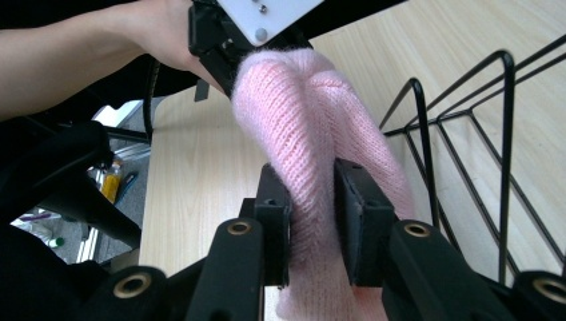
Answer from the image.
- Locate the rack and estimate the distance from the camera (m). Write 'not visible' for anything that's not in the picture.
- (467, 161), 0.268m
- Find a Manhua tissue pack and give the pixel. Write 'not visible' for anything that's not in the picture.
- not visible
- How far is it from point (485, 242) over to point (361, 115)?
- ~0.187m
